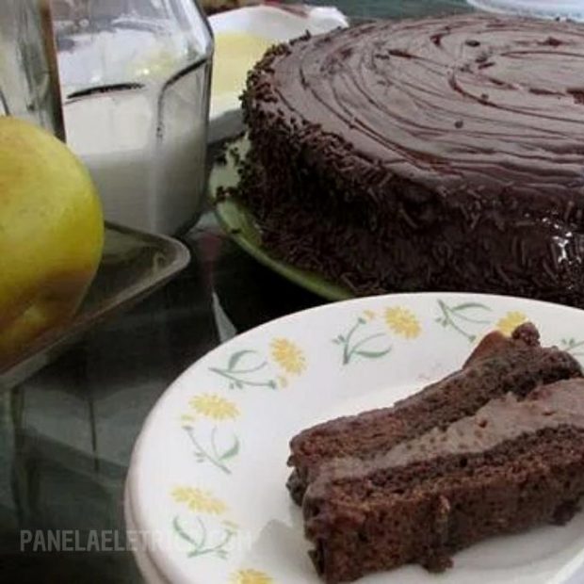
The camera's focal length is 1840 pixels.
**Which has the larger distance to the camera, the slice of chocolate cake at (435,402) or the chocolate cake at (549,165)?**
chocolate cake

